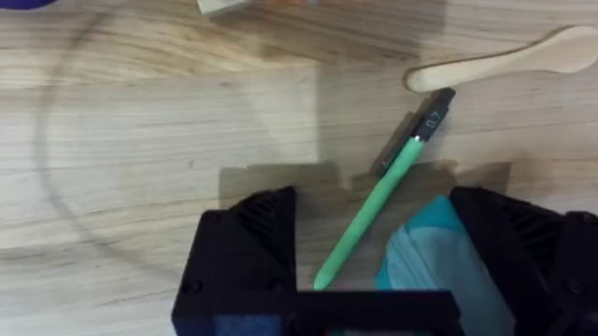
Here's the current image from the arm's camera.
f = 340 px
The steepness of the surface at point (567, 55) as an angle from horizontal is 2°.
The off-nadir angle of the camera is 15°.
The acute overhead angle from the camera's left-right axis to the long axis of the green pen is 59°.
